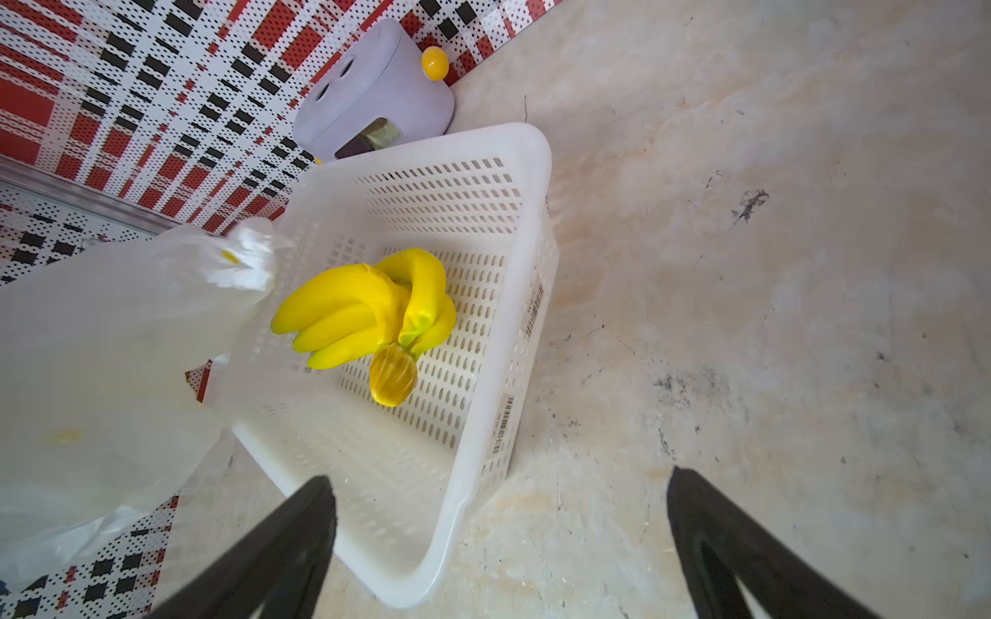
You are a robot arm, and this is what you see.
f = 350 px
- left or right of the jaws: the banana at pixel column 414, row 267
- left
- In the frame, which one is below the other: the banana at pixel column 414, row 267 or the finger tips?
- the finger tips
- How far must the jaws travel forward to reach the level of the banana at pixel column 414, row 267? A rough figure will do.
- ~9 inches
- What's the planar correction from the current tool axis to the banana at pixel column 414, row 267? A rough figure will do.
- 3 inches to the left, 1 inch down
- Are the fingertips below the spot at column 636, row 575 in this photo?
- no
